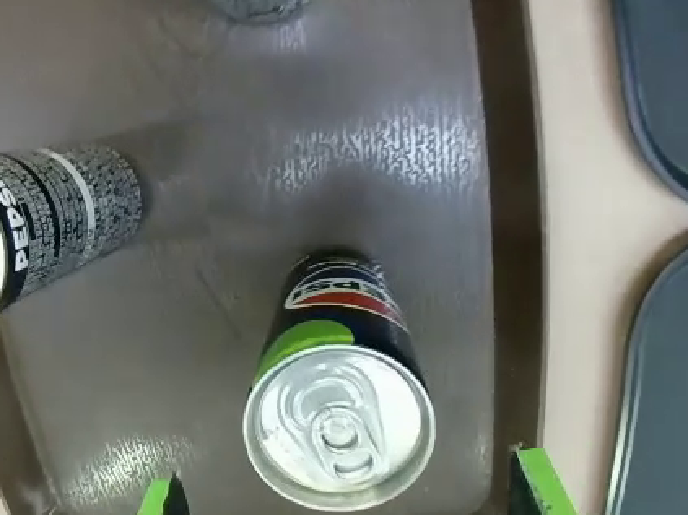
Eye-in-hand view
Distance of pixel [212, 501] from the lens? 11.6 in
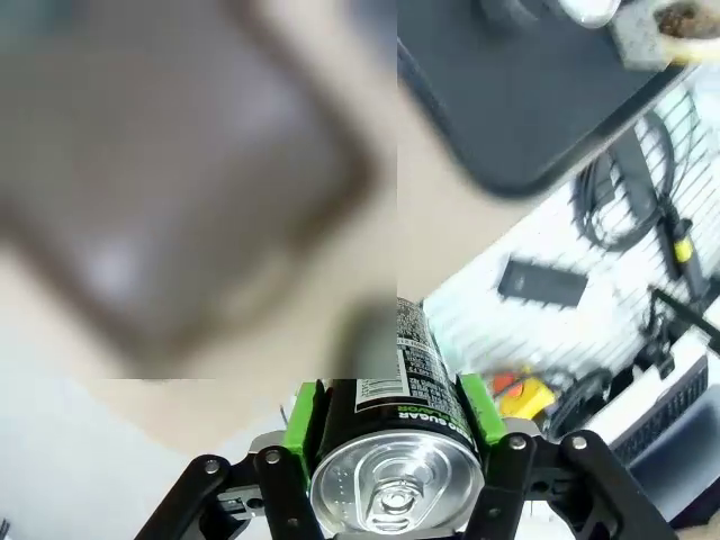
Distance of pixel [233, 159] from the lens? 11.5 in
